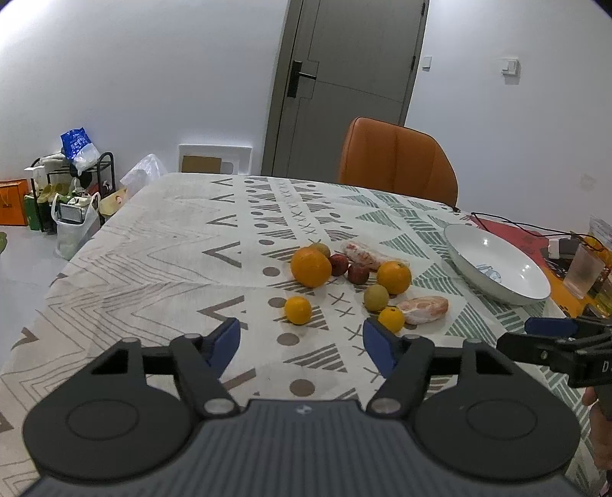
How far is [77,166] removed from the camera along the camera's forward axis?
1.22 m

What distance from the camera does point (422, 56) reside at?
1384 mm

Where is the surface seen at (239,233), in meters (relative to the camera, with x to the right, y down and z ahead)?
(-0.079, -0.028, 0.346)

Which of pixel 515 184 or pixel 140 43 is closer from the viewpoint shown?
pixel 515 184

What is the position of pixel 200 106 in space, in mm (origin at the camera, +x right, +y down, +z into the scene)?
(-603, -874, 1433)

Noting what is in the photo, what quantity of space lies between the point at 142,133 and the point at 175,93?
315mm

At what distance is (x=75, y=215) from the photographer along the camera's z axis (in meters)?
1.19

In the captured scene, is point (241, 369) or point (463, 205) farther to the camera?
point (463, 205)

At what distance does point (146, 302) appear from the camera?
22.4 centimetres

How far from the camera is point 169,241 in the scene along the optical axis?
1.009 feet

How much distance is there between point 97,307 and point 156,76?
1.67m

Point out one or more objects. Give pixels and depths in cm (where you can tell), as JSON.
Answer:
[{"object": "patterned cloth", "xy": [161, 252], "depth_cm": 28.6}, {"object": "cup", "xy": [583, 270]}, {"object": "orange chair", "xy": [398, 161], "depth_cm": 88.1}, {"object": "rack", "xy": [112, 171], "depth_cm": 145.6}]

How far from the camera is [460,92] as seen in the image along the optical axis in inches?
44.70

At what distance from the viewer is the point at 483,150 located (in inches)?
41.47

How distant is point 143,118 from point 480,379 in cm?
187.7

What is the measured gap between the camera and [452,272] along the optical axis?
1.198 ft

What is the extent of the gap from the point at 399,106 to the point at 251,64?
977 mm

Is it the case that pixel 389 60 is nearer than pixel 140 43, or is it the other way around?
pixel 140 43
